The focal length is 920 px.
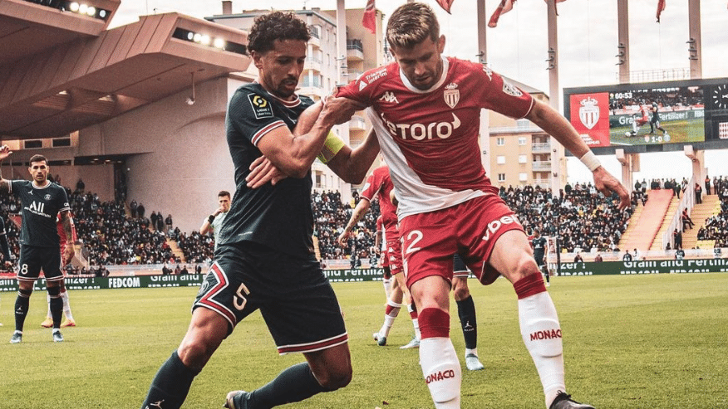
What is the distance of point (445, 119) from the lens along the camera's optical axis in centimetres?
544

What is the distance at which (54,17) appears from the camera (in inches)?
1656

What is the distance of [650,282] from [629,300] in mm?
10557

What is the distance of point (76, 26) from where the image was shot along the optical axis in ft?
144

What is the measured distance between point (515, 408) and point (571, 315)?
9.65 metres

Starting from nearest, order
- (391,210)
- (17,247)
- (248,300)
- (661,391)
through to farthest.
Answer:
(248,300) → (661,391) → (391,210) → (17,247)

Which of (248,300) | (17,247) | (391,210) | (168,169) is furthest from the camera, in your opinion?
(168,169)

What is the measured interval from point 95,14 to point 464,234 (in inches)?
1682

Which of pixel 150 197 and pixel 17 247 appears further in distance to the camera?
pixel 150 197

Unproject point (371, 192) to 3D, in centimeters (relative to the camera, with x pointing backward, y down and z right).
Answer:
(-1218, -17, 9)

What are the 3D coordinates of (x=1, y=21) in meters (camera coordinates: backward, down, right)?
(-40.74, -8.15, -16.11)

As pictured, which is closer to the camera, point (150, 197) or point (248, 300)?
point (248, 300)

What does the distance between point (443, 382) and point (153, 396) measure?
5.07 ft

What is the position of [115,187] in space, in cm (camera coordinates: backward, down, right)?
(-6091, -110, -1645)

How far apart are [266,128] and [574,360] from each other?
5411 millimetres

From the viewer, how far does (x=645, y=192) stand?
5506cm

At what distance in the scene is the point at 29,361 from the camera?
11.1 metres

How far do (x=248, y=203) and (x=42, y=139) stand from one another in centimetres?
6000

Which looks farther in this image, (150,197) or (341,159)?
(150,197)

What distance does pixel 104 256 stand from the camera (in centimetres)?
5049

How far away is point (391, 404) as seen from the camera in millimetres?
7032

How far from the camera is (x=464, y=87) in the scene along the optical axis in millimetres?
5477

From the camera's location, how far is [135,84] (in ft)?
170
